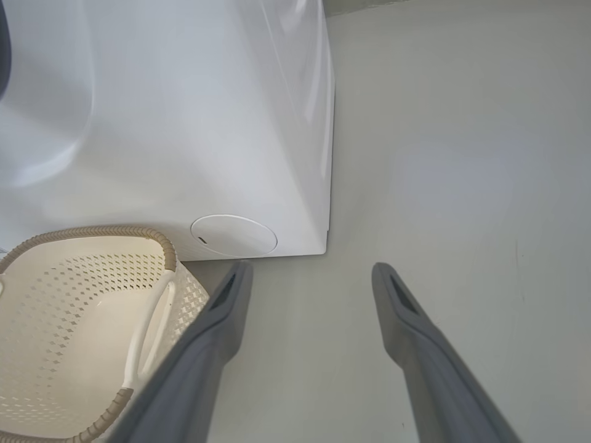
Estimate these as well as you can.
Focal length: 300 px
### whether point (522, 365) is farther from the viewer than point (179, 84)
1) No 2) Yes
2)

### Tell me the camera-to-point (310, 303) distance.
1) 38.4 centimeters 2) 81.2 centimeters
1)

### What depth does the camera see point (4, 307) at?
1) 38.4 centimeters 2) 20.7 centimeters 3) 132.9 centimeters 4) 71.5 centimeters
1)

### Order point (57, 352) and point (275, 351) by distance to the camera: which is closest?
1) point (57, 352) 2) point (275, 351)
2)

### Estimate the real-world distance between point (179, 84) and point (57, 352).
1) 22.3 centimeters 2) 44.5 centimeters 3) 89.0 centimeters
2)

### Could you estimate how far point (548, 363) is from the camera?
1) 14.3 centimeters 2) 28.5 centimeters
2)

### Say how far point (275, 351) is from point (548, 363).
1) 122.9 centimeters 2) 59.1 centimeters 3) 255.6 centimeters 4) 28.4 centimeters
4)

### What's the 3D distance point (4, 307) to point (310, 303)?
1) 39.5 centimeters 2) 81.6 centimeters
1)

